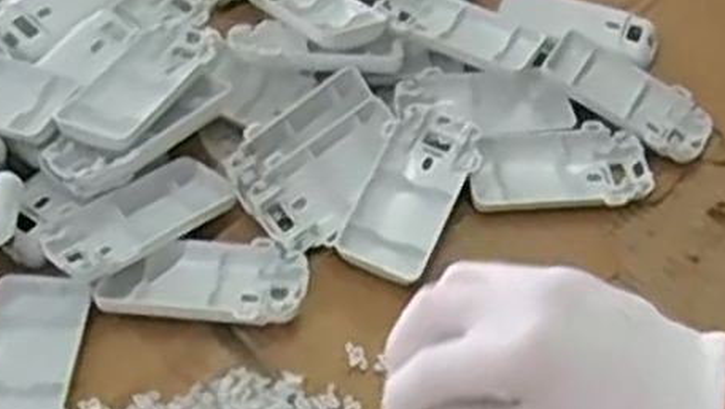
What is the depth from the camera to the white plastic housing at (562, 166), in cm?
58.8
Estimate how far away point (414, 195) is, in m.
0.564
